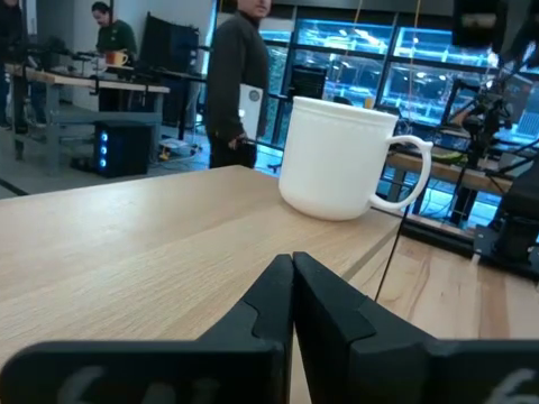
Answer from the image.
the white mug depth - 26 cm.
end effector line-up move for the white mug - Right by 5 cm, up by 1 cm.
